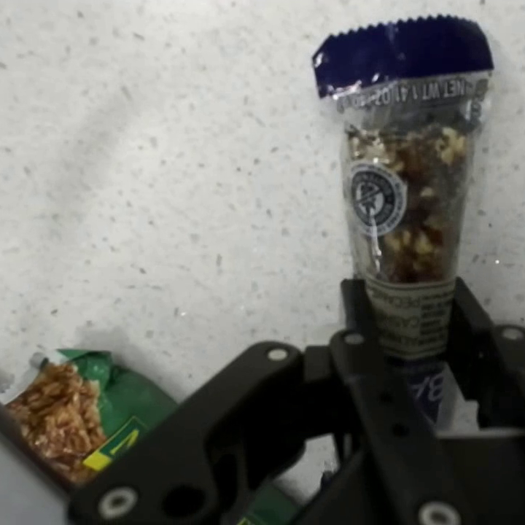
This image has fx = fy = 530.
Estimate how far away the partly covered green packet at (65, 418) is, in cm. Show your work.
True span ≈ 4.0 cm
Edges: (33, 449), (121, 366)
Apparent span = √((121 − 33)² + (449 − 366)²) = 121 px
Depth = focal length × true span ÷ apparent span = 530 × 4.0 ÷ 121 = 17.5 cm
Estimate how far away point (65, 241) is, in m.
0.177
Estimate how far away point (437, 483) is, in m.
0.074
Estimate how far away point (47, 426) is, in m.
0.181
